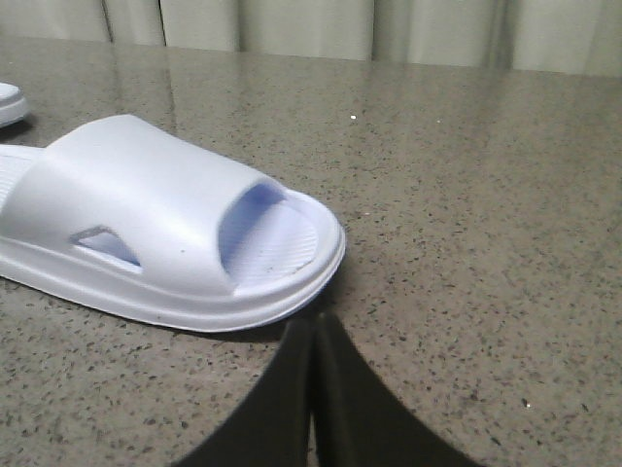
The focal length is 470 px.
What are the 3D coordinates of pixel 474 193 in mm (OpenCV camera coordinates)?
(103, -19, 306)

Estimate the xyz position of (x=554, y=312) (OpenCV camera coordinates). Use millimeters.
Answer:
(106, 39, 212)

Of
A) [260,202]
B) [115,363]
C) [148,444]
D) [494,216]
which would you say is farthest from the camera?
[494,216]

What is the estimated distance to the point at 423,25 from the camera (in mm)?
574

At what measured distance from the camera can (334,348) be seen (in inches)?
3.75

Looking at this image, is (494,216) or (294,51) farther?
(294,51)

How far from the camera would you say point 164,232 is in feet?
0.607

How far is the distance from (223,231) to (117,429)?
0.079 m

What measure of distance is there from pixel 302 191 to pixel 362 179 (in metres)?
0.043

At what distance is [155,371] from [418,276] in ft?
0.409

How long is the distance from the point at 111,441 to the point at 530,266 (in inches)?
7.87

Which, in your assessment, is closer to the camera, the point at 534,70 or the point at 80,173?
the point at 80,173

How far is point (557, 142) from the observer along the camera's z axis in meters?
0.384

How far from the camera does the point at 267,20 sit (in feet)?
1.974

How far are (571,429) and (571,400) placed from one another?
13 mm

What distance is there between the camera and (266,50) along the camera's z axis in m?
0.616

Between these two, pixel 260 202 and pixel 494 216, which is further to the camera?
pixel 494 216

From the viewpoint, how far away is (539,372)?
0.183m

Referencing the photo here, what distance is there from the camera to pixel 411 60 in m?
0.596

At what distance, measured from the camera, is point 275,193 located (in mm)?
244

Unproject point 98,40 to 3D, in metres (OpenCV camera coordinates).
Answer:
(-0.285, -0.241, 0.632)

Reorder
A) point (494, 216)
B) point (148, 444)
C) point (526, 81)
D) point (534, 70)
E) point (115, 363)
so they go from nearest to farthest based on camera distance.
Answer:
1. point (148, 444)
2. point (115, 363)
3. point (494, 216)
4. point (526, 81)
5. point (534, 70)

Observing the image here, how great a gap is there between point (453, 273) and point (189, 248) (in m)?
0.127
